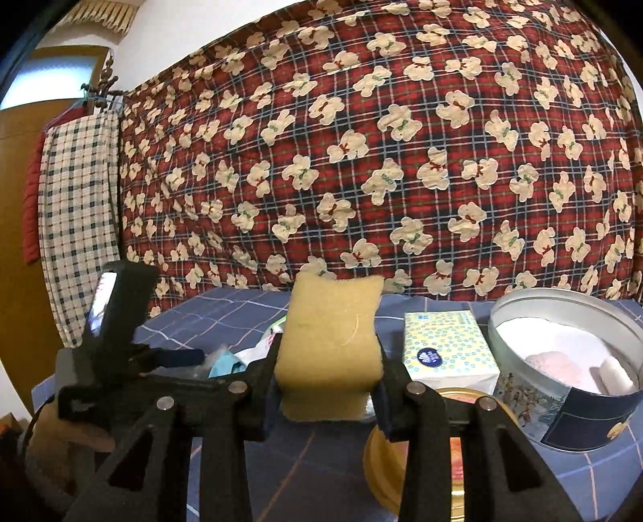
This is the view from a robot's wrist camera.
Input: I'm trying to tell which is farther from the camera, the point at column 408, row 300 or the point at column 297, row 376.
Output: the point at column 408, row 300
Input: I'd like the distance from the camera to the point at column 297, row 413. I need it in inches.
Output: 4.1 inches
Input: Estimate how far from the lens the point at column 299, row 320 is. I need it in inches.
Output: 3.9 inches
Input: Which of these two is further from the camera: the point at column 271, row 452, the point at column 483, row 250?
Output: the point at column 483, row 250
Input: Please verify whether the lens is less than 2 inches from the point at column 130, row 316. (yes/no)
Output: no
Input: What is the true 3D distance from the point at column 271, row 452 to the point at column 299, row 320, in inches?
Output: 6.3 inches
